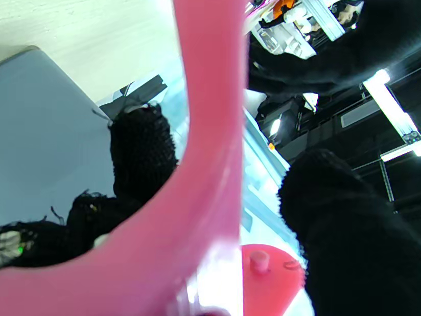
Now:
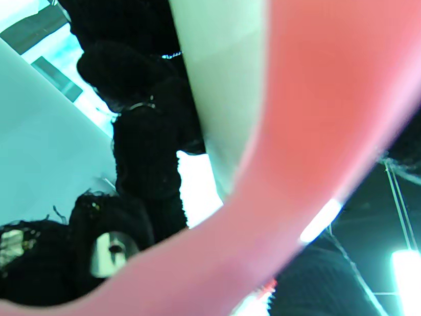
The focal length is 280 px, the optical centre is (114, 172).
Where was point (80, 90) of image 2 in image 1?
hidden
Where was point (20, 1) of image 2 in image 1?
[104, 92]
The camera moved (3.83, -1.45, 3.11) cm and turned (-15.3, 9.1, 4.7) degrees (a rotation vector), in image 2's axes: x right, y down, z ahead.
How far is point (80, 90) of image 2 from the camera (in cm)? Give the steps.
Match in image 1: hidden, so can't triangulate
Depth ≈ 71.7 cm
